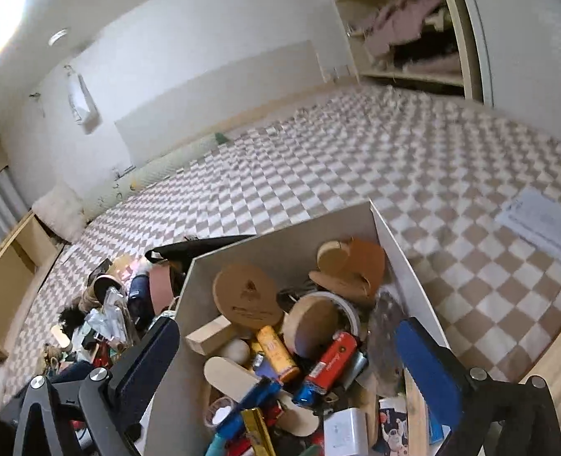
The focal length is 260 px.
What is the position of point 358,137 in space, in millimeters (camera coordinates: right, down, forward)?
(244, -291, 756)

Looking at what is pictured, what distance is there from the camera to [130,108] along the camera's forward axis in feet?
3.606

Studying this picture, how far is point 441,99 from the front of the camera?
760mm

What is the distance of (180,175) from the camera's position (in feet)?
3.689

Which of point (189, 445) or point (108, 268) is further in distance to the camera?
point (108, 268)

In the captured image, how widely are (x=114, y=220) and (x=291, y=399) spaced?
1198mm

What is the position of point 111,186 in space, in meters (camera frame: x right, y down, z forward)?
(-0.946, -0.249, 1.201)

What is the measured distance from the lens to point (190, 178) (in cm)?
104.5

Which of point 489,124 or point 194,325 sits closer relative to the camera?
point 194,325

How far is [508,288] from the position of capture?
224 millimetres

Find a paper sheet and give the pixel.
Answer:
[552, 229]

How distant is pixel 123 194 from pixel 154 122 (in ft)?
1.363

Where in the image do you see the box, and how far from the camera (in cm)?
(278, 234), 33.8 cm

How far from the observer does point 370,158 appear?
631mm

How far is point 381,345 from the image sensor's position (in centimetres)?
20.6

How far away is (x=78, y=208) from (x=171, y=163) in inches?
24.90

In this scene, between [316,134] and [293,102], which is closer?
[316,134]

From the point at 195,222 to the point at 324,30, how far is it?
1.283m

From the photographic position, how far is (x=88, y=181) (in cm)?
120.4
